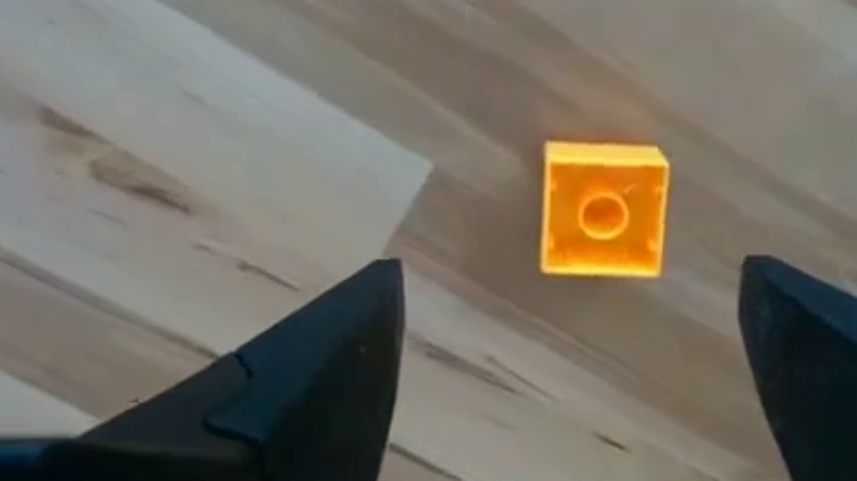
Question: How far do I need to slide sideways to line up with the small orange block near (605, 209)? Tell me briefly.
Answer: 1.5cm right to line up with the small orange block near (605, 209).

Question: The small orange block near (605, 209) — how far ahead of the fingertips along the approach axis? Tell me briefly.
Answer: Looks like 8.1cm.

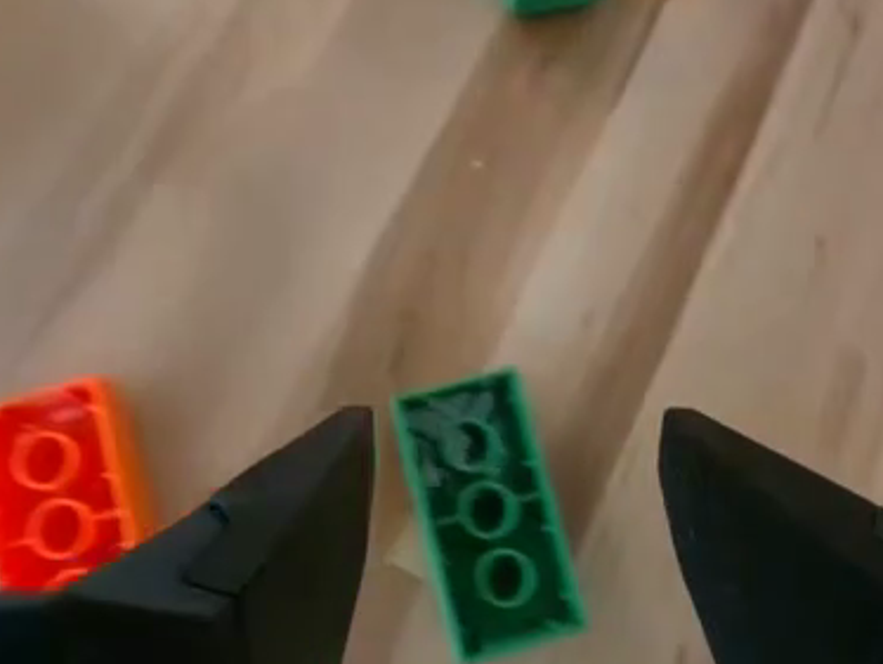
Question: How far do I need to slide sideways to line up with the green block near (485, 509)? Tell me briefly.
Answer: 0.4cm left to line up with the green block near (485, 509).

Question: The green block near (485, 509) — how far ahead of the fingertips along the approach axis? Tell me briefly.
Answer: Looks like 6.5cm.

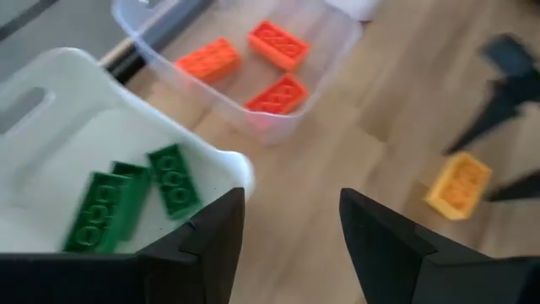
Question: How far do I need to slide sideways to line up with the white smooth-walled bin near (76, 127)? Tell me briefly.
Answer: 20.7cm left to line up with the white smooth-walled bin near (76, 127).

Question: The white smooth-walled bin near (76, 127) — how far ahead of the fingertips along the approach axis? Tell me briefly.
Answer: Looks like 16.8cm.

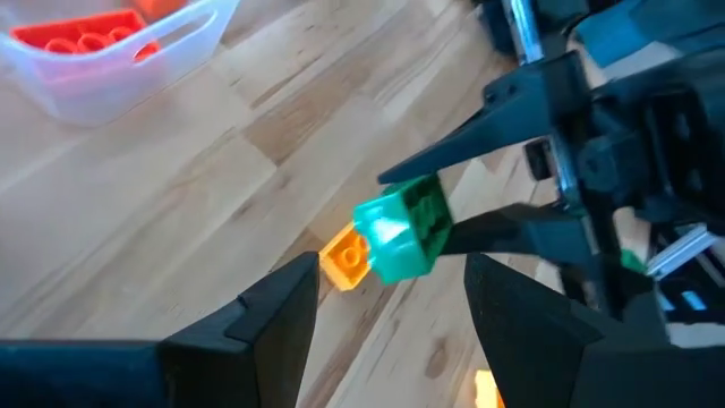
Question: How far do I need to slide sideways to line up with the orange block? Tell me briefly.
Answer: 2.5cm left to line up with the orange block.

Question: The orange block — how far ahead of the fingertips along the approach axis? Tell me briefly.
Answer: Looks like 13.5cm.

